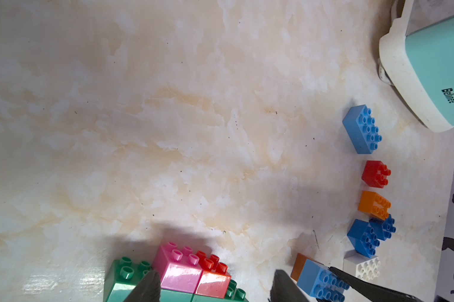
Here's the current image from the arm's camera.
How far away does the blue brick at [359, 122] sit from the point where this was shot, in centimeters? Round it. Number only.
28
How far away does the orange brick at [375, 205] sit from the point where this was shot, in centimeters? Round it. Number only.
31
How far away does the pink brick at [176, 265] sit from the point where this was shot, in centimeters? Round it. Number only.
15
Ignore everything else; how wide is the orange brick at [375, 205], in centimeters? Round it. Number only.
5
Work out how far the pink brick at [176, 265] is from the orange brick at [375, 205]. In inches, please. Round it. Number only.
13
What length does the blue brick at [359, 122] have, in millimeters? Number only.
70
